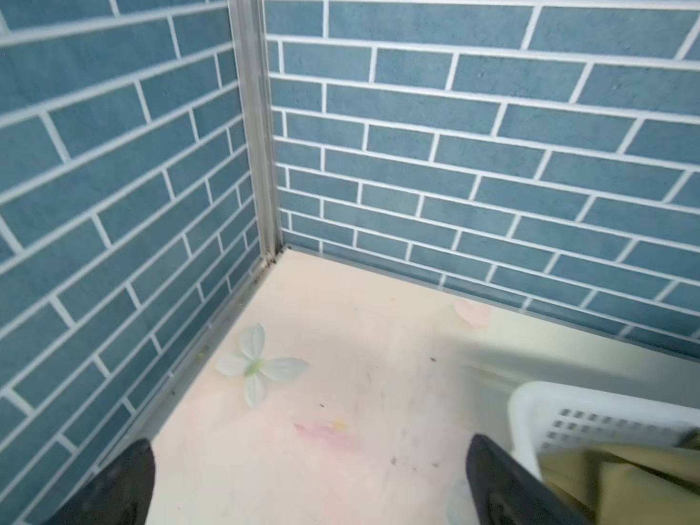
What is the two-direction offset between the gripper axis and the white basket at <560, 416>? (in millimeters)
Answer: 216 millimeters right, 143 millimeters down
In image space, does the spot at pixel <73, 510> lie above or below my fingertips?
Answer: Below
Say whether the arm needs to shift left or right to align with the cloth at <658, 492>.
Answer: Right
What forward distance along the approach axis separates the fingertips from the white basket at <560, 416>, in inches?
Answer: 4.9 inches
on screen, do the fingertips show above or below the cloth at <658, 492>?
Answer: Above
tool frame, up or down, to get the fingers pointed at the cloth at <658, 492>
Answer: Down
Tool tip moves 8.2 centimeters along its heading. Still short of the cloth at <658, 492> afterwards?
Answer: No
